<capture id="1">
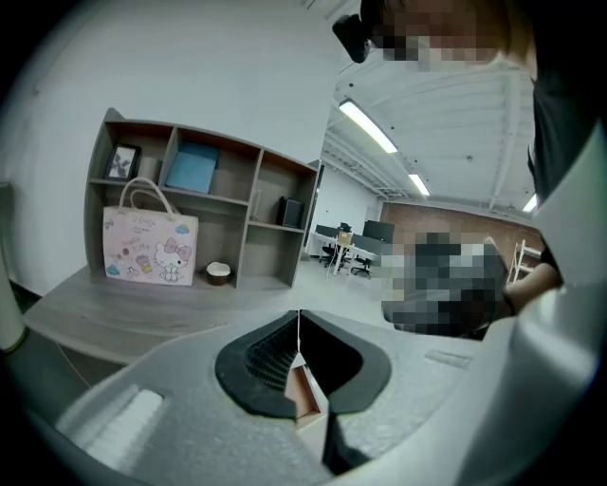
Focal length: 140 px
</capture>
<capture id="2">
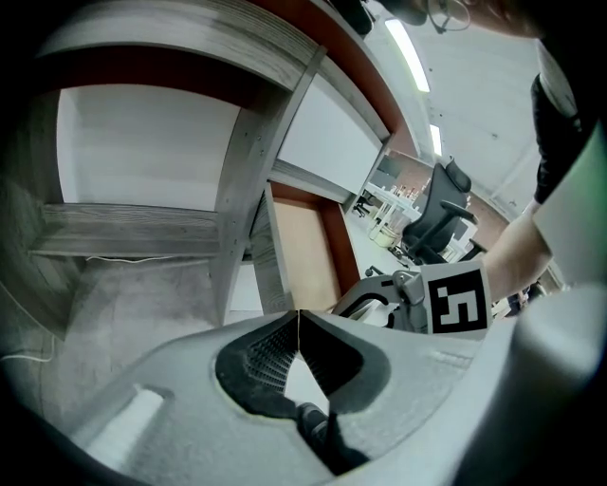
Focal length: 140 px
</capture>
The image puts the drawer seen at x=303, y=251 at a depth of 27.8 cm.
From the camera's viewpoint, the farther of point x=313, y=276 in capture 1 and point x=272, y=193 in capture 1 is point x=313, y=276 in capture 1.
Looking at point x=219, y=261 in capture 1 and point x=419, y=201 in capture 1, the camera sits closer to point x=219, y=261 in capture 1.
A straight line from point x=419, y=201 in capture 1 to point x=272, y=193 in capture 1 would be 508.7 cm long.
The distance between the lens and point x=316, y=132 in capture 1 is 66.3 cm.
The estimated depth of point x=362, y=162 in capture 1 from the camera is 294.0 cm.
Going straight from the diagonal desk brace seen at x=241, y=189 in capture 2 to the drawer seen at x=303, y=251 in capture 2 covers 15.9 cm.
